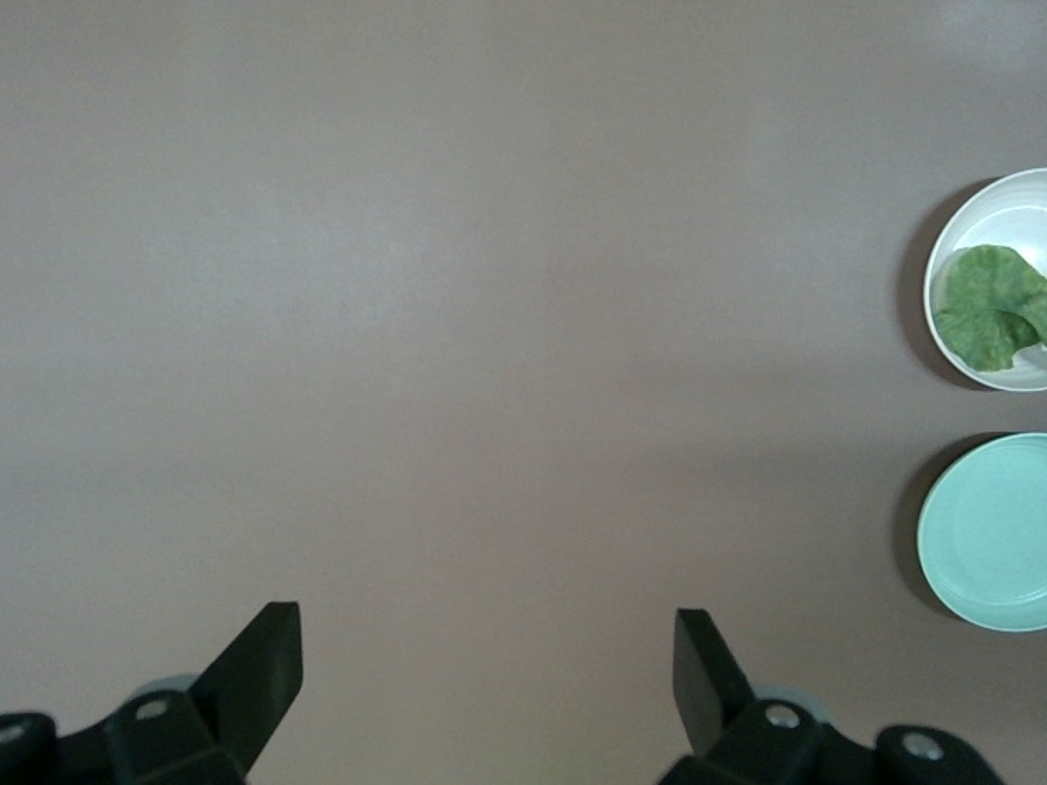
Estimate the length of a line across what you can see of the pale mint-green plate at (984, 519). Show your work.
True size ≈ 18.0 cm
Edge pixels: (982, 445), (982, 625)
Size in pixels = 625 − 445 = 180 px
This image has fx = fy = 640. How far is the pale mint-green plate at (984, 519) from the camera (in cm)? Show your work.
Depth = focal length × true size ÷ size in pixels = 640 × 18.0 ÷ 180 = 64.0 cm
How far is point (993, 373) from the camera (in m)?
0.592
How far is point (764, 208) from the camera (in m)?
0.589
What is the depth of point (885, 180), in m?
0.581
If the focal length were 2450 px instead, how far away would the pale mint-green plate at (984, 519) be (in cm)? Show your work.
Depth = focal length × true size ÷ size in pixels = 2450 × 18.0 ÷ 180 = 245.0 cm
